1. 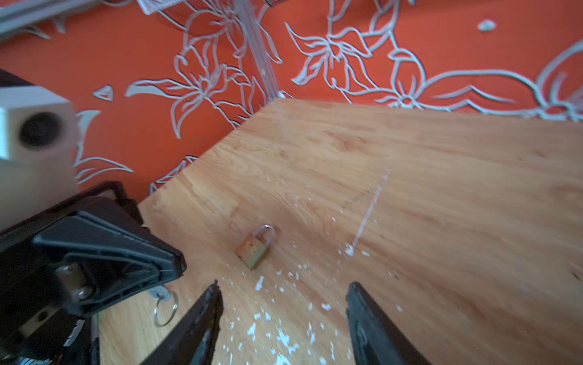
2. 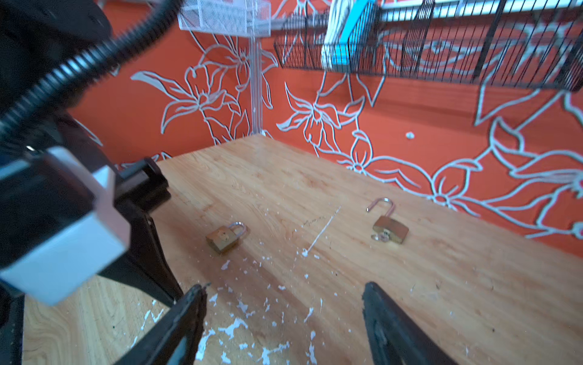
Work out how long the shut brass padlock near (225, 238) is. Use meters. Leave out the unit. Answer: 0.080
